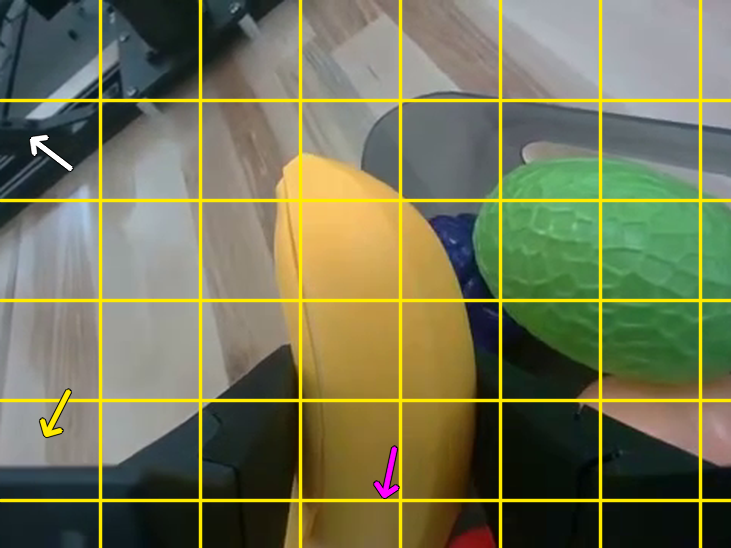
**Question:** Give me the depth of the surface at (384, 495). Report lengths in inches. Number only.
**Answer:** 3.3

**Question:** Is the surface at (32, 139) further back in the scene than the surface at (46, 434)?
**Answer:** Yes.

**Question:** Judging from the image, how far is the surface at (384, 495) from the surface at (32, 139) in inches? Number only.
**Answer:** 17.8

